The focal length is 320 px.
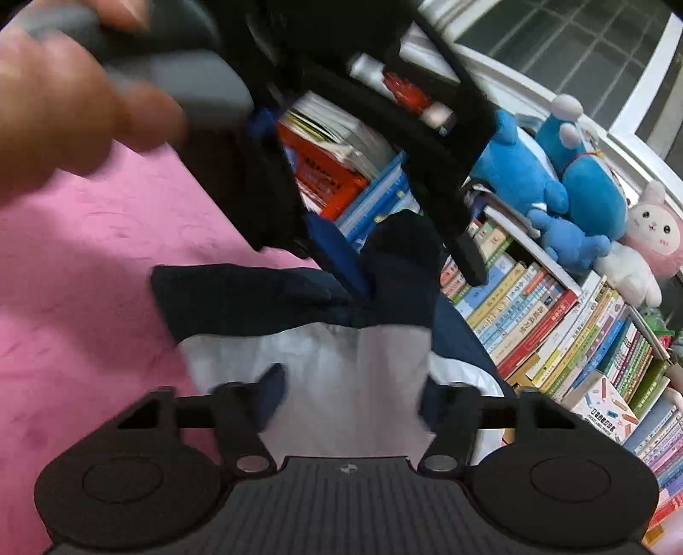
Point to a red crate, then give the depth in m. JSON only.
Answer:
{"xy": [328, 179], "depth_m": 0.498}

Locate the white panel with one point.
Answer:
(350,376)

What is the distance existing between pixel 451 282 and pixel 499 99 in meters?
0.471

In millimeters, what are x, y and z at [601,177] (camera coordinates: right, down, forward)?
(374, -170, 337)

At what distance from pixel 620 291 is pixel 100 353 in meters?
0.605

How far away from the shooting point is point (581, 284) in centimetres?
40.5

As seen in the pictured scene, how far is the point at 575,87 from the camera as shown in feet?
1.817

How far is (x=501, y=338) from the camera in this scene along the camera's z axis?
427 mm

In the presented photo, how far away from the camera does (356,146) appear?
0.445 m

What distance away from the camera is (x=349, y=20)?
0.073 m

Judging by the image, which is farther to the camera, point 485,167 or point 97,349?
point 485,167

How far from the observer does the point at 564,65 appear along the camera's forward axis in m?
0.559

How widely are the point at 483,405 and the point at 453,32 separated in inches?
39.58

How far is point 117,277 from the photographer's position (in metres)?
0.156

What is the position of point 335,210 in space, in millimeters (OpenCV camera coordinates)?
(-20, -129, 487)

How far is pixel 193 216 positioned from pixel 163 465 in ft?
0.935

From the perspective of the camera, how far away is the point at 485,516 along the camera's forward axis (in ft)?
0.129

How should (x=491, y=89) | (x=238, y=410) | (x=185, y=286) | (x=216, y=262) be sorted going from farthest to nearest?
(x=491, y=89) > (x=216, y=262) > (x=185, y=286) > (x=238, y=410)

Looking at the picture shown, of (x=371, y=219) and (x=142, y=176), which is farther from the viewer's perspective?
(x=371, y=219)
